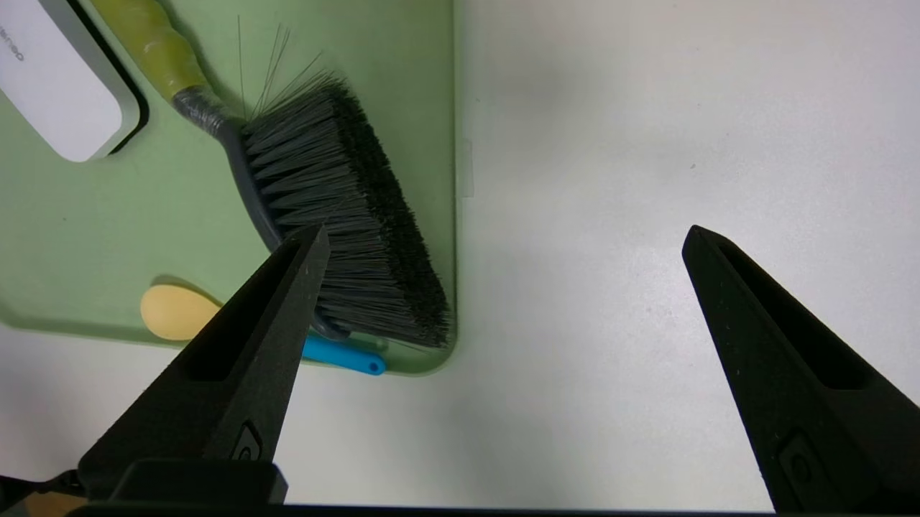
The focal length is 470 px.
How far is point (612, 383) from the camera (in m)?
0.278
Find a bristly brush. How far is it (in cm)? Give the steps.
Location: (314, 178)
Edge pixels: (240, 192), (361, 109)
Apparent span = √((361 - 240)² + (192 - 109)²) = 147 px
Actual span ≈ 7.8 cm
Distance from the camera = focal length · actual span / apparent span = 470 · 7.8 / 147 = 24.9 cm
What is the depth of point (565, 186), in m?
0.256
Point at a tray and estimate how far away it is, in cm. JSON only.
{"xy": [123, 221], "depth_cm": 31.9}
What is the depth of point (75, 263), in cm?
33.7
